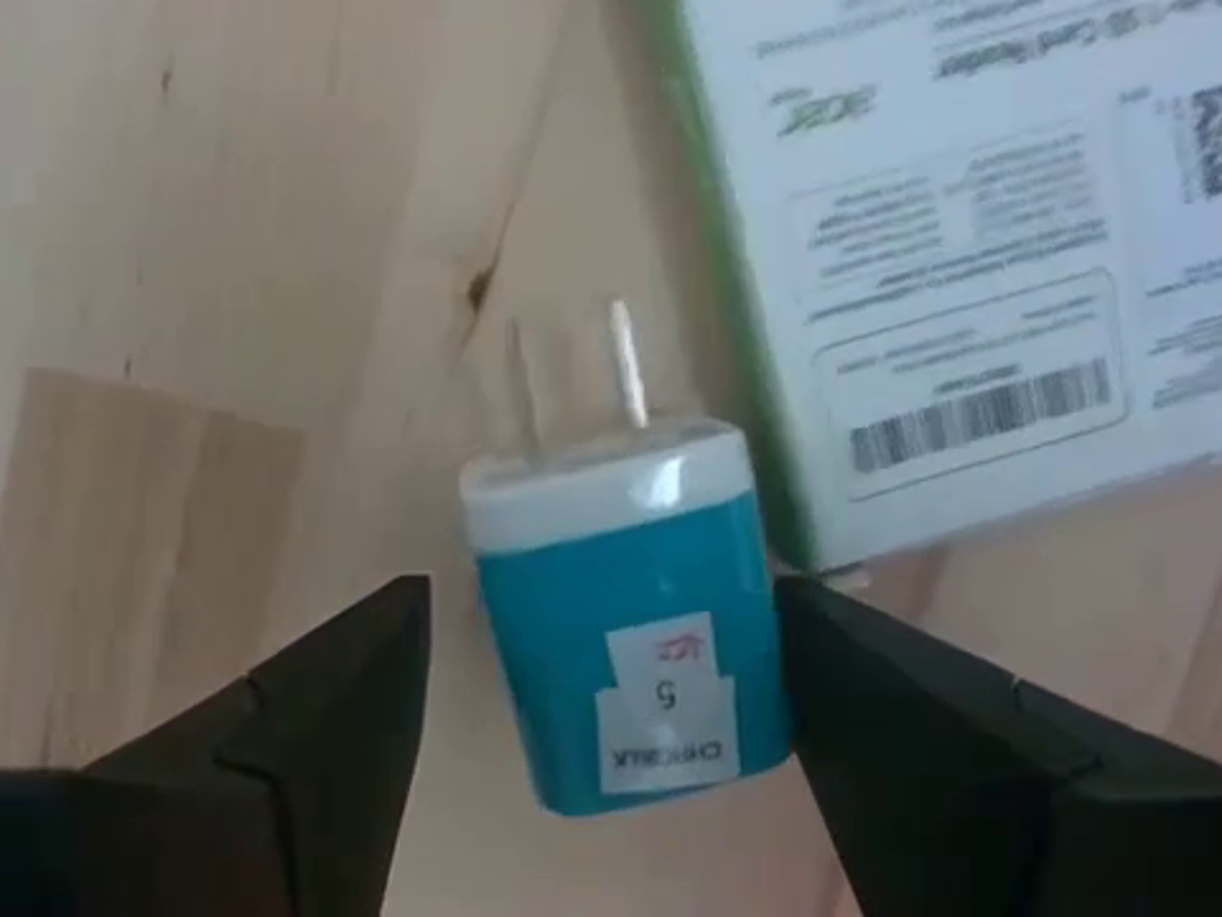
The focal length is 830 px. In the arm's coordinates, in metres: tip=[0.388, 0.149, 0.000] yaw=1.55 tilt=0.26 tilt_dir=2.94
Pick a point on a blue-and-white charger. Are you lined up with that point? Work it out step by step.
Blue-and-white charger: at (627, 620)
Spot straight below the gripper: (603, 603)
Error right in the image ≈ -0.001 m
Error up in the image ≈ 0.003 m
Image right, in the arm's axes = (cos(yaw), sin(yaw)) = (cos(1.55), sin(1.55)) = (0.021, 1.000)
Image up, in the arm's axes = (-sin(yaw), cos(yaw)) = (-1.000, 0.021)
Move = error right × image right + error up × image up = -0.001 × (0.021, 1.000) + 0.003 × (-1.000, 0.021) = (-0.003, -0.001) m
Target = tip + move = (0.388, 0.149) + (-0.003, -0.001) = (0.385, 0.148) m
Distance to move = √((-0.003)² + (-0.001)²) = 0.003 m
Lined up (within 0.02 m)? 0.003 < 0.02, so yes
